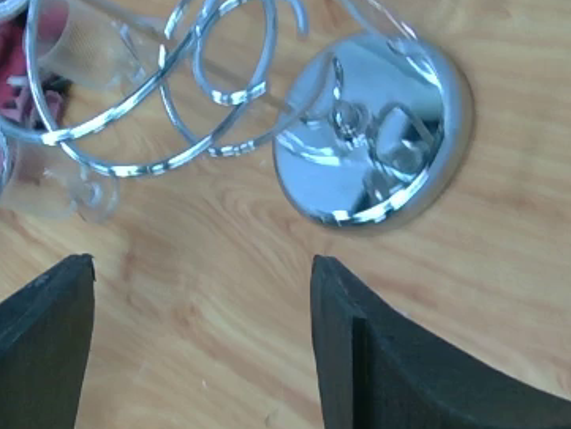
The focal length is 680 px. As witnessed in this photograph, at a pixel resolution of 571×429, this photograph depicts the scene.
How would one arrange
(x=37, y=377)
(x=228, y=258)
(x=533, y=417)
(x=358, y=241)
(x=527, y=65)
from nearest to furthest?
(x=533, y=417) → (x=37, y=377) → (x=527, y=65) → (x=358, y=241) → (x=228, y=258)

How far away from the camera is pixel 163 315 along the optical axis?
1.841 feet

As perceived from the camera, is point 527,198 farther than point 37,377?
Yes

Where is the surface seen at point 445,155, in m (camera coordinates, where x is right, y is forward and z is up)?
(0.098, 0.428, 0.037)

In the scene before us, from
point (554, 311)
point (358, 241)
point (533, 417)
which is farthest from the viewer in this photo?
point (358, 241)

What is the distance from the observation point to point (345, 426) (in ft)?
0.36

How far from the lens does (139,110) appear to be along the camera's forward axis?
2.097 ft

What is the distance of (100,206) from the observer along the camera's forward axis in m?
0.64

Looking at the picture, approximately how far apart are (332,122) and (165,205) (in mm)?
190

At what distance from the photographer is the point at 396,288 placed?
17.56 inches

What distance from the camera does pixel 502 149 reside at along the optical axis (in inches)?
16.75

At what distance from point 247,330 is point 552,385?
0.21 metres

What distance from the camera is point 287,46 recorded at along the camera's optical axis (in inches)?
21.57

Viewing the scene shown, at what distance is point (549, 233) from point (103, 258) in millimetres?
389

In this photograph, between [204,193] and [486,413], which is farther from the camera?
[204,193]

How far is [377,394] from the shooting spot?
0.09 m

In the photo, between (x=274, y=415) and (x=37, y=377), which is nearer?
(x=37, y=377)

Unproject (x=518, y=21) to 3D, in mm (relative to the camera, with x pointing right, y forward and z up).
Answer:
(147, 438, 123)

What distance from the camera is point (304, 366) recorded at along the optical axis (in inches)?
18.62

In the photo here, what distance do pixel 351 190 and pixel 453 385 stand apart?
0.38 metres

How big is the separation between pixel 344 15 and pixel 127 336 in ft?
1.05

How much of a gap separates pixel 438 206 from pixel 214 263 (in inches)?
7.42

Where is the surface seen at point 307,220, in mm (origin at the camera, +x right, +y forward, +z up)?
(15, 499, -4)
